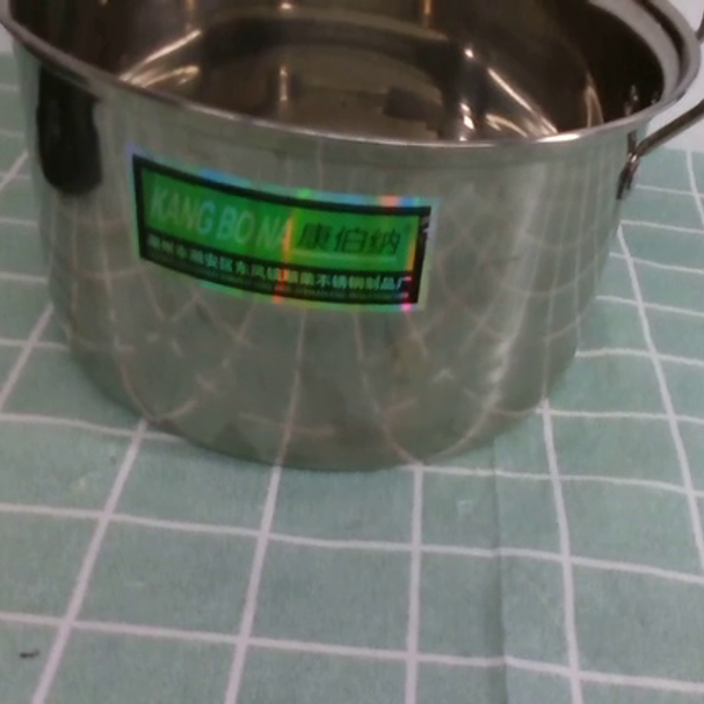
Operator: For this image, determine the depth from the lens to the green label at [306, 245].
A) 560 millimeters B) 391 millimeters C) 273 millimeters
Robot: C) 273 millimeters
